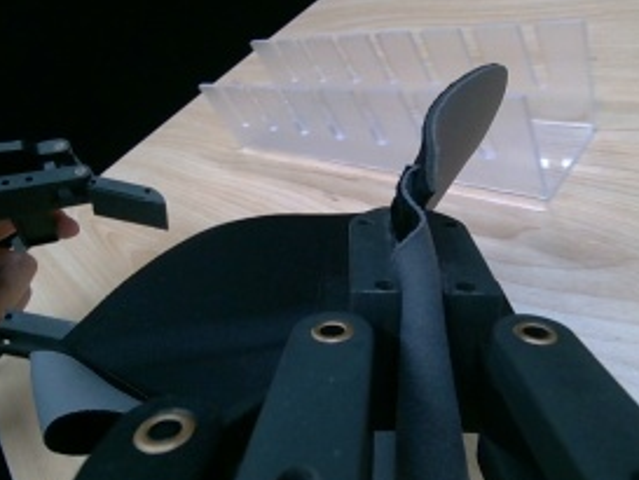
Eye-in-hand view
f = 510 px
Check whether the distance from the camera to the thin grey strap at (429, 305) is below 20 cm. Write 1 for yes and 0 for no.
1
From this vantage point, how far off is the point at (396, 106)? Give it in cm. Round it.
It's about 28 cm away.
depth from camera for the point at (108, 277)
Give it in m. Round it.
Estimated at 0.42 m.
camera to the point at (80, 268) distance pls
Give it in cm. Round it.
That's 45 cm.
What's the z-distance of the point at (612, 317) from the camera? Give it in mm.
Its depth is about 204 mm.
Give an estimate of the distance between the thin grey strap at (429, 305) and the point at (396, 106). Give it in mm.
They're about 220 mm apart.
